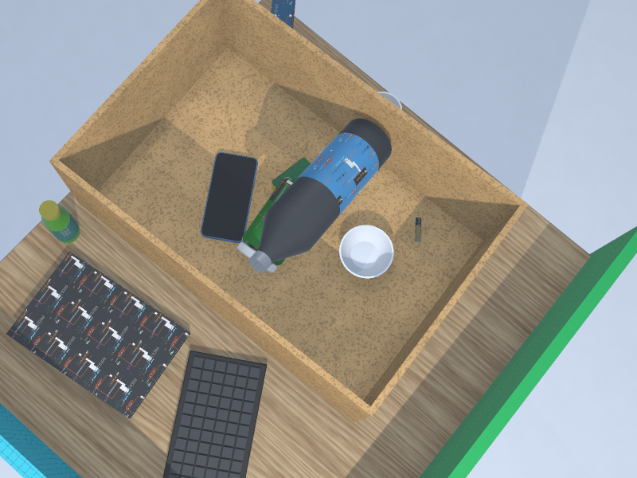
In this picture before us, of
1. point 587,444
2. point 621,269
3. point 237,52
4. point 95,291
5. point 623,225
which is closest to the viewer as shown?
point 621,269

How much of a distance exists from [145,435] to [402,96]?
1494 mm

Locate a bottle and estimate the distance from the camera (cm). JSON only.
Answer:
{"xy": [59, 221], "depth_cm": 133.2}

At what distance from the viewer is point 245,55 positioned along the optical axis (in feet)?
4.963

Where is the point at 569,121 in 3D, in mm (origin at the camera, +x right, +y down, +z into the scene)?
(766, -358, 2562)

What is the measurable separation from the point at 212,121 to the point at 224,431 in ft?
1.779

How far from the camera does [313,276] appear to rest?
56.98 inches

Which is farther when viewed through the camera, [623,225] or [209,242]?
[623,225]

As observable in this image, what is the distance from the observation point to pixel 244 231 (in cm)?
145.1

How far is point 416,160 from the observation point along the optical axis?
139.5 cm

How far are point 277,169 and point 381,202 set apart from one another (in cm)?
19.3

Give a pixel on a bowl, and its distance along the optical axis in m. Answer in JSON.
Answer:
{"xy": [366, 251], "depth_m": 1.461}

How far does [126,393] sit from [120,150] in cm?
40.5

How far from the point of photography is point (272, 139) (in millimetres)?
1503

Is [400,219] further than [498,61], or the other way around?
[498,61]

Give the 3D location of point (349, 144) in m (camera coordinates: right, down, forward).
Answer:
(0.050, -0.149, 1.326)

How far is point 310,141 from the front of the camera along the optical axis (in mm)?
1508

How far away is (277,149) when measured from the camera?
1500 millimetres

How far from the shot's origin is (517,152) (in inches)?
99.37
